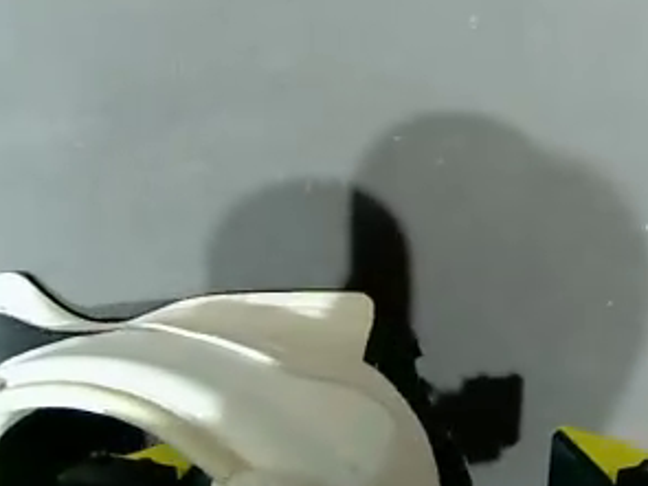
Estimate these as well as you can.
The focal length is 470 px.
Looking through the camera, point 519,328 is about 0.150 m away.
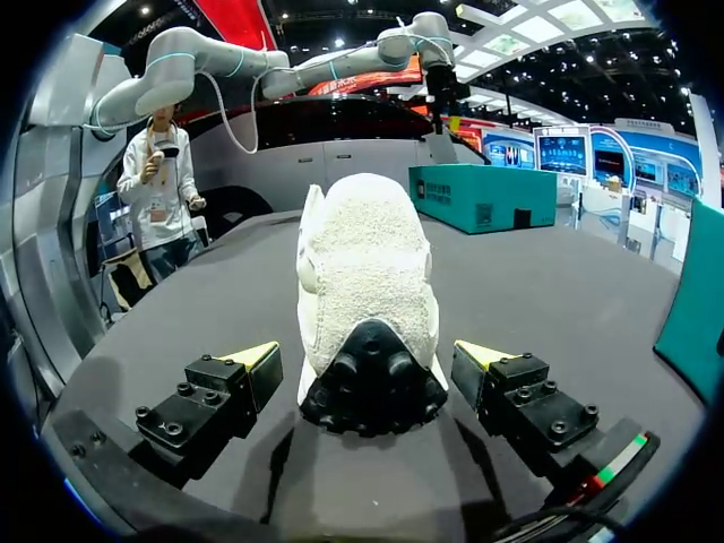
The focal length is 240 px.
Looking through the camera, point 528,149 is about 5.080 m away.
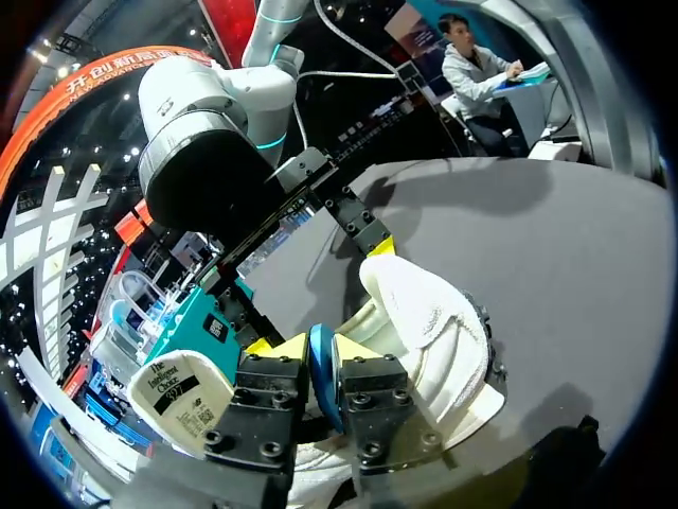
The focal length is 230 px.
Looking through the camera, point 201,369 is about 0.102 m away.
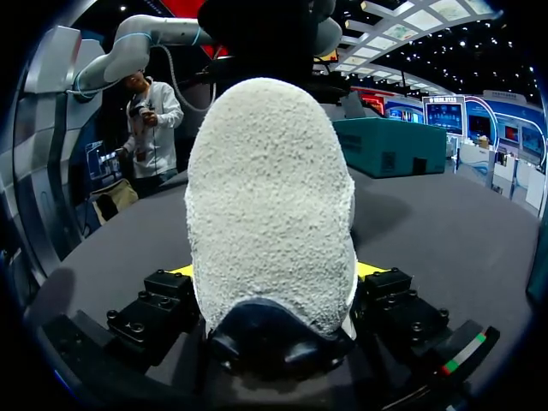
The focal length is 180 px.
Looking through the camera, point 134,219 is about 0.273 m away.
